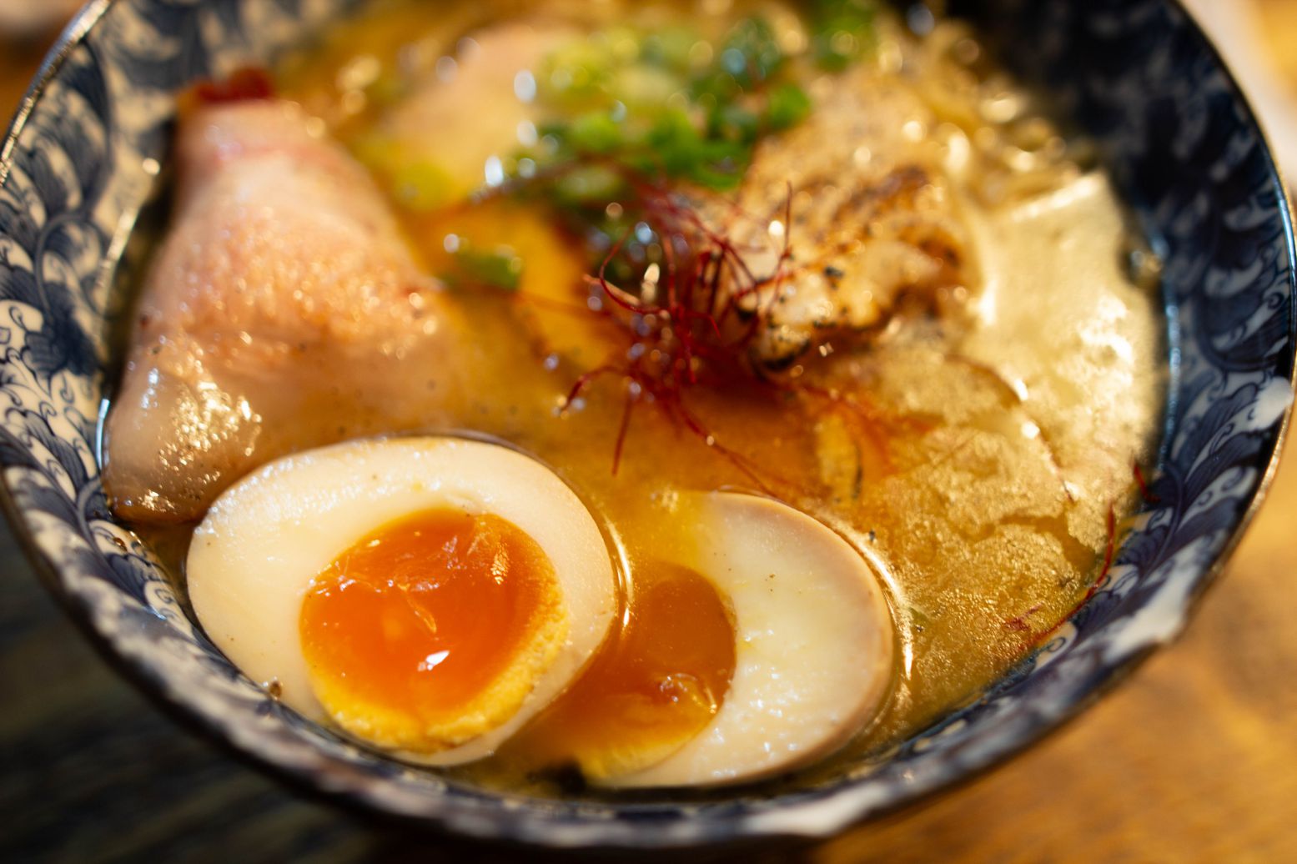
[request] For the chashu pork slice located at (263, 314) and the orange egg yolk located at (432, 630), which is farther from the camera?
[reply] The chashu pork slice
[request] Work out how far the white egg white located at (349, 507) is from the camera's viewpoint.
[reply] About 0.153 m
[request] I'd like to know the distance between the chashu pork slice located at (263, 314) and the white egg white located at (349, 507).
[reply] About 0.035 m
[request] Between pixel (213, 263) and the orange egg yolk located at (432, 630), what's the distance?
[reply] About 0.067 m
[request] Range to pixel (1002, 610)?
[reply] About 0.153 m
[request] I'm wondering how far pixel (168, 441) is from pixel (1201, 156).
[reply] About 0.151 m
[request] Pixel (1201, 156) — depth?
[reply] About 0.178 m
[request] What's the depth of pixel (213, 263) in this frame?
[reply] About 0.173 m
